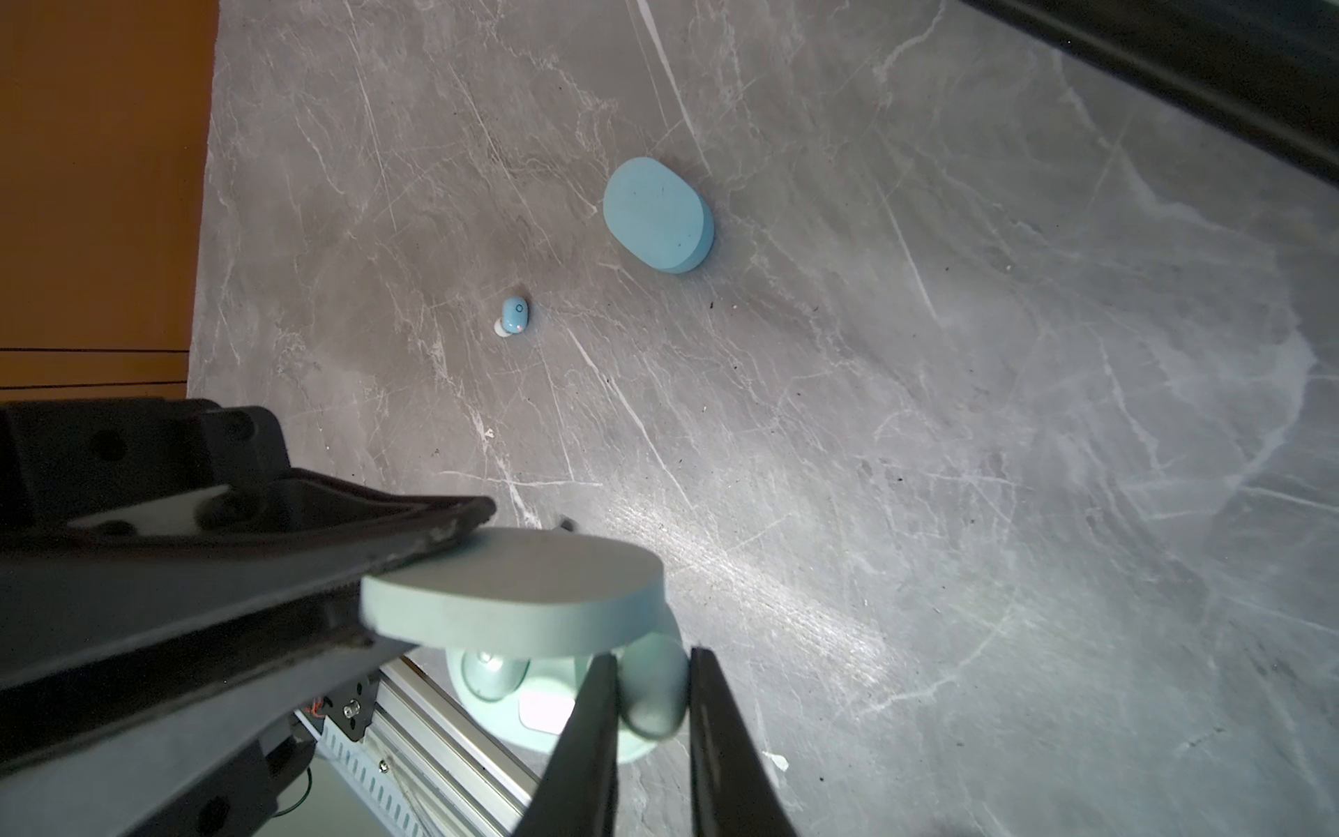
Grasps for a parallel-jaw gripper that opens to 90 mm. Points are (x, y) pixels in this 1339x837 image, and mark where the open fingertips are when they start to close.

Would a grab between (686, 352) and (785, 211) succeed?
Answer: No

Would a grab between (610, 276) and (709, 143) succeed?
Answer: Yes

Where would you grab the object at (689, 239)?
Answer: [[634, 276], [701, 166]]

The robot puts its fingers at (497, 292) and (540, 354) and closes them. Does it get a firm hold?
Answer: Yes

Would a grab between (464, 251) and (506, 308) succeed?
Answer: No

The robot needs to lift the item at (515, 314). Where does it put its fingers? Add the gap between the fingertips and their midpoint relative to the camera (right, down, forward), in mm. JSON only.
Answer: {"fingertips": [[481, 352], [557, 283]], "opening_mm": 73, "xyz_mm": [-86, -50, 296]}

